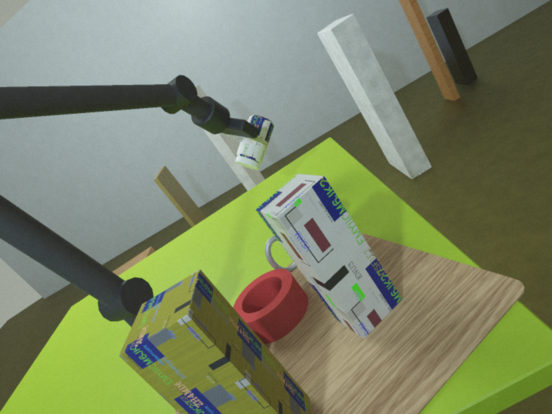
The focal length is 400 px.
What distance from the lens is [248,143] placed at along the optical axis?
0.952 metres

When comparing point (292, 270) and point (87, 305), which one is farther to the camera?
point (87, 305)

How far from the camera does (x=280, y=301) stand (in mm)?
578

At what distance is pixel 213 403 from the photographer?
367mm

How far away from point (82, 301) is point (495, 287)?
134.1cm

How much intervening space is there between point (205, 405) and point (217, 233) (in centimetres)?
79.5

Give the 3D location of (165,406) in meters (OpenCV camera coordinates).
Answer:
(-0.171, 0.310, 0.618)

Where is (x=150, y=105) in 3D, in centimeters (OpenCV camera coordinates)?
(-22.1, -17.9, 70.0)

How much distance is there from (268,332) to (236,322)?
0.195m

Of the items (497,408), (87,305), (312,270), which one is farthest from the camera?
(87,305)

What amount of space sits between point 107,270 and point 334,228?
32.1 cm

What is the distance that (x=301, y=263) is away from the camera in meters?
0.481

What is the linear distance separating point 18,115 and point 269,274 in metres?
0.425

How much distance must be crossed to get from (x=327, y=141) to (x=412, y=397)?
954 mm

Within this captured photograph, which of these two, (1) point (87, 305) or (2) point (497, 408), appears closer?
(2) point (497, 408)

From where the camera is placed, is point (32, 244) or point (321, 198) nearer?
point (321, 198)

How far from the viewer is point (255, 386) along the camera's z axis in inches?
14.40

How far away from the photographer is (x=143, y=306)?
402mm

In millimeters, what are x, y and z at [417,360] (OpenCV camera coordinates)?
(151, 164, 425)

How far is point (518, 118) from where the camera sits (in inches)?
82.74

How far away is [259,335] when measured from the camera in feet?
1.939

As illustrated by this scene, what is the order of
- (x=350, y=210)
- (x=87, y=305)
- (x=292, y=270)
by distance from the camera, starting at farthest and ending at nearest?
(x=87, y=305), (x=350, y=210), (x=292, y=270)

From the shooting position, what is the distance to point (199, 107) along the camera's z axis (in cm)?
79.4
